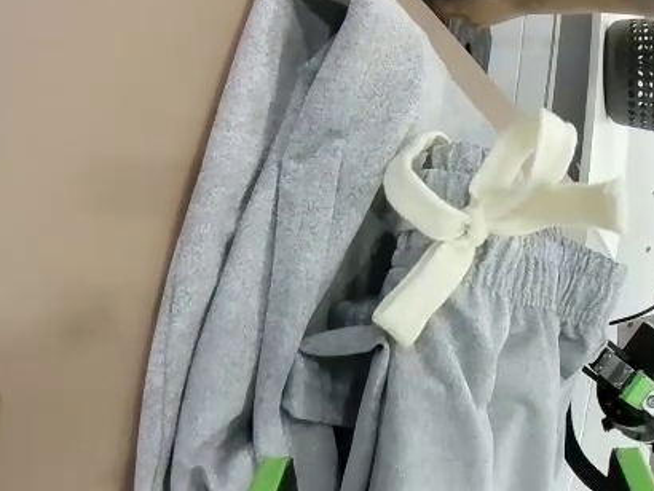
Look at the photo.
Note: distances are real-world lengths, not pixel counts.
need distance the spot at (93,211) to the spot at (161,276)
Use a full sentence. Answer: The spot at (161,276) lies at a distance from the spot at (93,211) of about 3.0 centimeters.
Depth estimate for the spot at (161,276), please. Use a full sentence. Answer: The range from the camera to the spot at (161,276) is 15.6 centimeters.
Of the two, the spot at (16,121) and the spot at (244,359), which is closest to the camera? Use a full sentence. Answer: For the spot at (16,121) versus the spot at (244,359), closer to the camera is the spot at (16,121).
